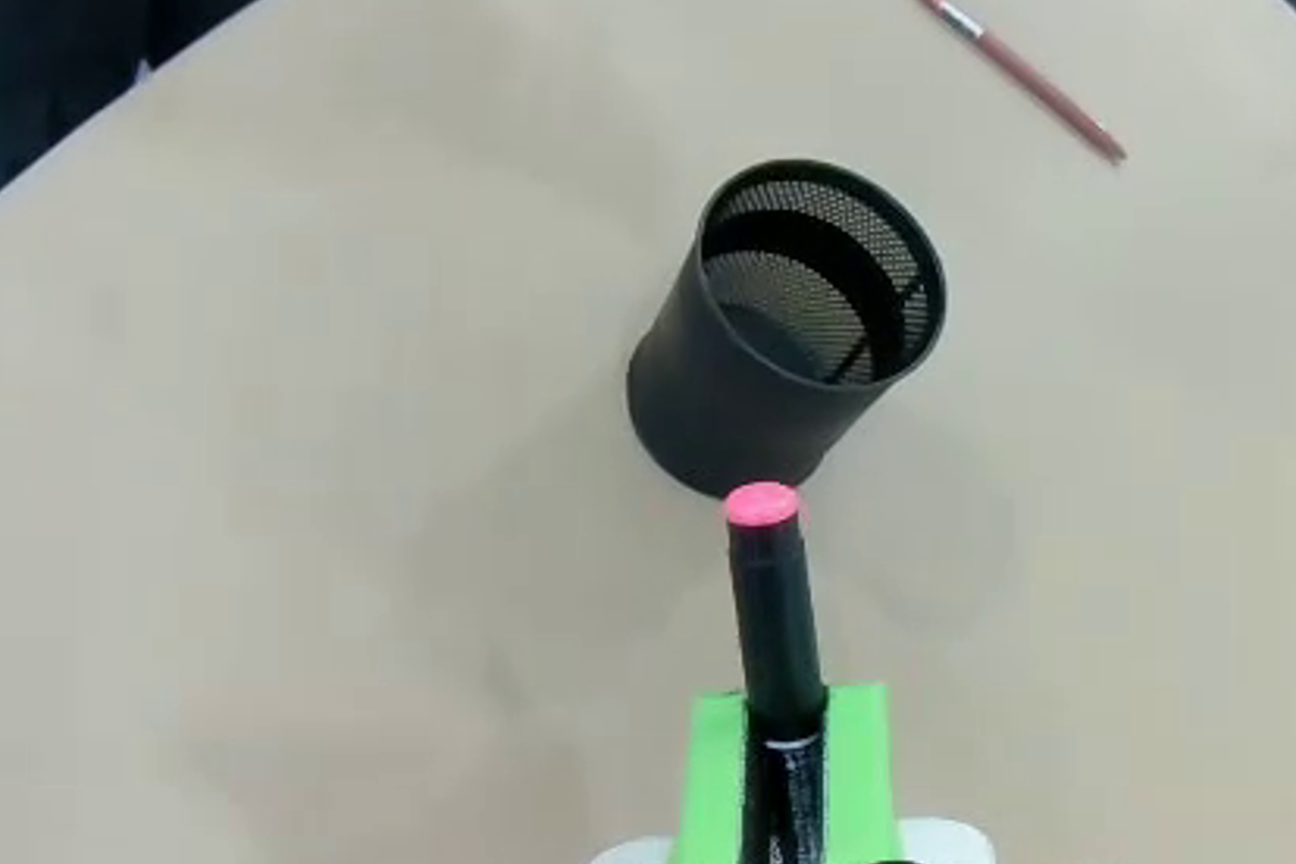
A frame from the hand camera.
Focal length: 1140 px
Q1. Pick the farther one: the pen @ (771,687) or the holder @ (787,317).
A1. holder

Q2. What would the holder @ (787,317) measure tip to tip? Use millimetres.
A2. 123

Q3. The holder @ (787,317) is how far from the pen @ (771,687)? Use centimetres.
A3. 29.0

